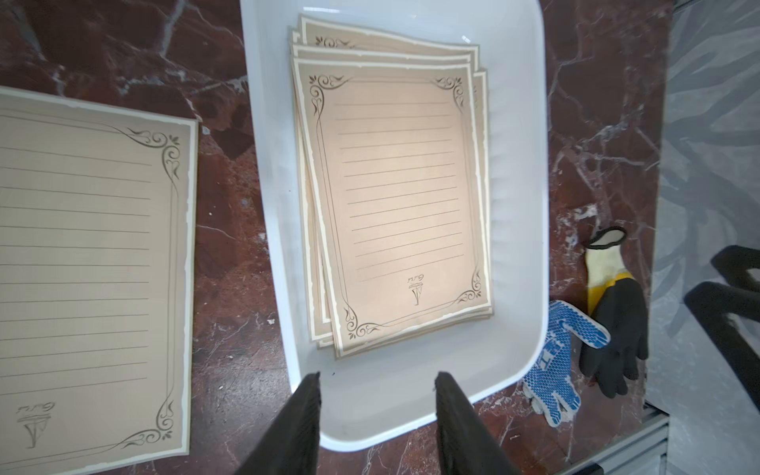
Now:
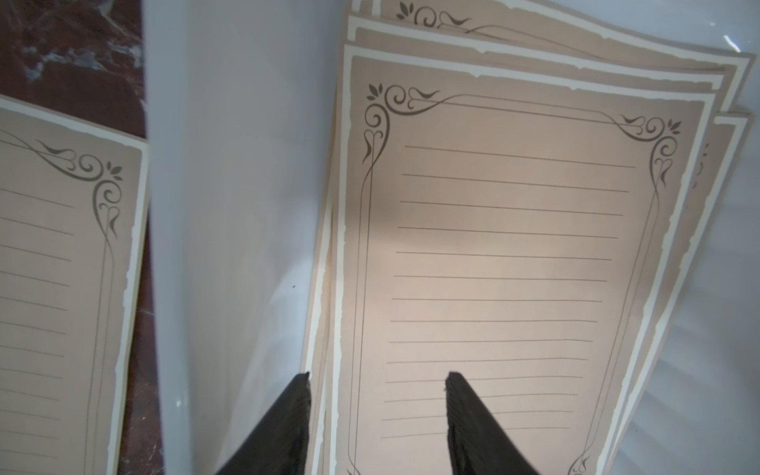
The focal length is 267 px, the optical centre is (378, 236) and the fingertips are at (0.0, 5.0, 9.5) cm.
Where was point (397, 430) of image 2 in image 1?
[367, 275]
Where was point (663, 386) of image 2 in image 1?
[497, 212]
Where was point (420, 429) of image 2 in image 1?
[380, 272]
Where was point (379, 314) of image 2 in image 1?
[341, 200]
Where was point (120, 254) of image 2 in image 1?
[182, 189]
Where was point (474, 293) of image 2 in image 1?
[388, 180]
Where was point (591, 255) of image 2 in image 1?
[442, 151]
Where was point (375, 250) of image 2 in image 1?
[330, 163]
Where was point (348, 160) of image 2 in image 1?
[306, 115]
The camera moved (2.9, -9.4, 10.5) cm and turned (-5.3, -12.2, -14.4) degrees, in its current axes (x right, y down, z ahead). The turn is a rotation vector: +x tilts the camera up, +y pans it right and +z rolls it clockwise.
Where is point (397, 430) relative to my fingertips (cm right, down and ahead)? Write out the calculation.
In image 1: (367, 275)
Lens distortion: small
Corrected for the turn = (367, 275) rotated by (5.3, 12.2, 14.4) degrees = (417, 254)
Parallax in y = 254 - 430 = -176 px
Pixels from centre = 254 - 236 = 18 px
Depth = (focal length * move down - pixels from centre * move ahead) / parallax = (267 * (-9.4) - 18 * 10.5) / (-176) = (-2509.8 - 189) / (-176) = -2698.8 / (-176) = 15.3 cm
Right of the camera ≈ 1.1 cm
Down from the camera ≈ 10.5 cm
From the fingertips = (right, down, depth) - fingertips = (1.1, 10.5, 15.3) - (0.0, 5.0, 9.5) = (1.1, 5.5, 5.8) cm
Between the fingers? no
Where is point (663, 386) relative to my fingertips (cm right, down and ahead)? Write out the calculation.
In image 1: (497, 212)
Lens distortion: small
Corrected for the turn = (497, 212) rotated by (5.3, 12.2, 14.4) degrees = (580, 225)
Parallax in y = 225 - 386 = -161 px
Pixels from centre = 225 - 236 = -11 px
Depth = (focal length * move down - pixels from centre * move ahead) / parallax = (267 * (-9.4) - (-11) * 10.5) / (-161) = (-2509.8 - (-115.5)) / (-161) = -2394.3 / (-161) = 14.9 cm
Right of the camera ≈ 16.0 cm
Down from the camera ≈ 8.0 cm
From the fingertips = (right, down, depth) - fingertips = (16.0, 8.0, 14.9) - (0.0, 5.0, 9.5) = (16.0, 3.0, 5.4) cm
Between the fingers? no
